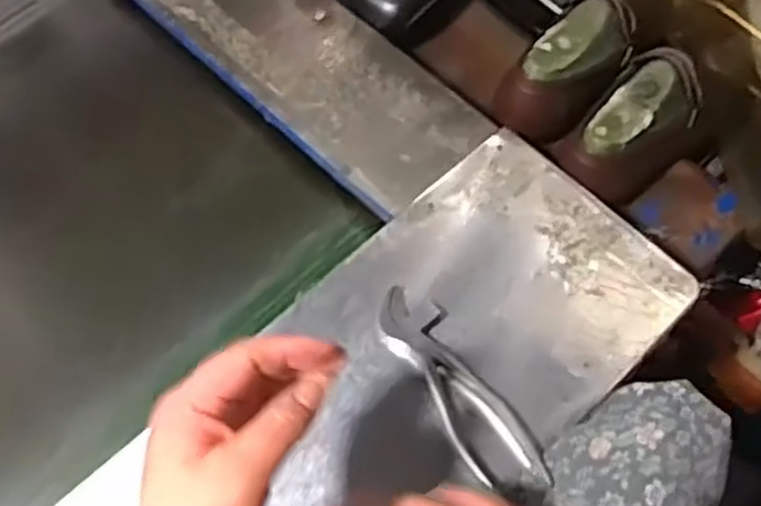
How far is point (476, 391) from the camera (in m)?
0.592
